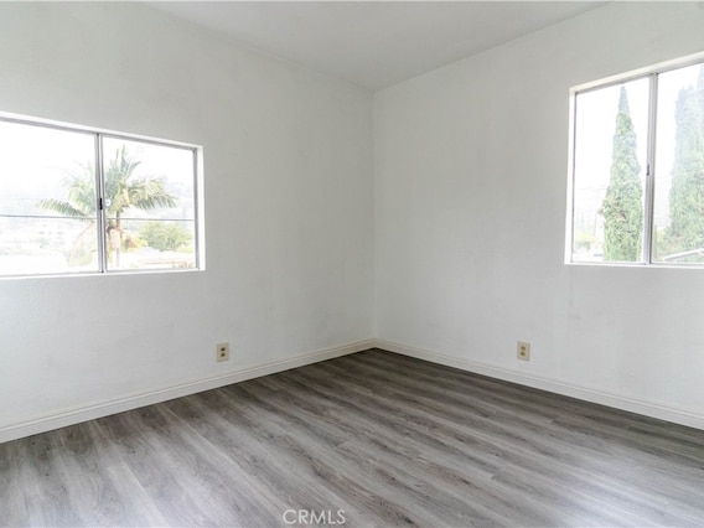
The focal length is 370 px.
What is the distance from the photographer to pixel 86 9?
2389 mm

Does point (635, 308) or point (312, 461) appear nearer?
point (312, 461)

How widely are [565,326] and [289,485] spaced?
219 cm

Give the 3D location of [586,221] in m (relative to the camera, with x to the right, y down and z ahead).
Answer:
(1.73, -0.31, 2.69)

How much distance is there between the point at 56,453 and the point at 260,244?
184 centimetres

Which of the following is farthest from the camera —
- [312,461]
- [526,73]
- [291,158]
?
[291,158]

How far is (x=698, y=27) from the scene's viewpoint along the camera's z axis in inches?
82.8

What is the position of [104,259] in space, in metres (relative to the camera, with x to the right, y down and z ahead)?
(-1.65, -0.03, 2.58)

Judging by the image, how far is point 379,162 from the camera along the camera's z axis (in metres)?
4.03

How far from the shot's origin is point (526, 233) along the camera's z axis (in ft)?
9.53

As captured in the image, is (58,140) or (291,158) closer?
(58,140)

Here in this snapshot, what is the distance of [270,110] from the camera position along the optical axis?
326cm

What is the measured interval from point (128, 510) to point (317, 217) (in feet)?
8.42

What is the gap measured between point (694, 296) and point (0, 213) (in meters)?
4.11

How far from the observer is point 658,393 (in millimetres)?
2316

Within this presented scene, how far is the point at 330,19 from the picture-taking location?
8.78 feet

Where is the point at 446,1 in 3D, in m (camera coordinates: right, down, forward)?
(0.63, -1.74, 2.46)

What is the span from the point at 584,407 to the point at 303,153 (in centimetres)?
303

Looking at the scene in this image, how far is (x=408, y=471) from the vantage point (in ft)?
5.97

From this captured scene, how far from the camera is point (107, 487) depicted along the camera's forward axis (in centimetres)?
177

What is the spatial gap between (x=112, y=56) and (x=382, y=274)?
9.40ft

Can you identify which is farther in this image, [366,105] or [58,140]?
[366,105]

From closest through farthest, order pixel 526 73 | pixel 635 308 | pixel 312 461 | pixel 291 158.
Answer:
pixel 312 461
pixel 635 308
pixel 526 73
pixel 291 158
